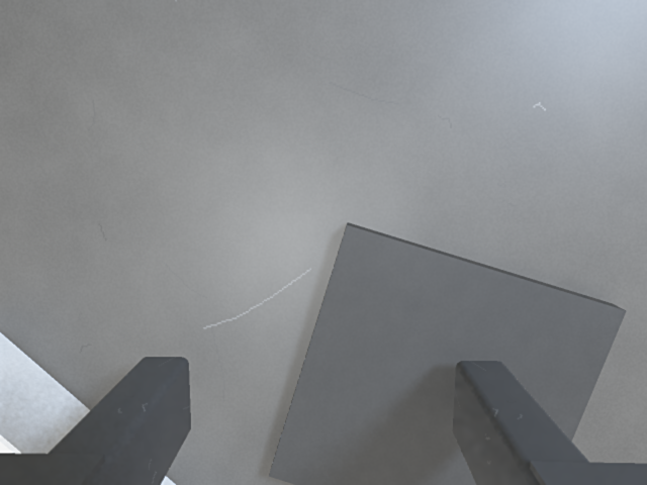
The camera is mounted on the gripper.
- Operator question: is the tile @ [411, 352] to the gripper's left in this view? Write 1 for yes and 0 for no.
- 0
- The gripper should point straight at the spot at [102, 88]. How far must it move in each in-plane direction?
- 66 mm to the left, then 87 mm up.
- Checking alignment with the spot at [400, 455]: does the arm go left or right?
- Right.
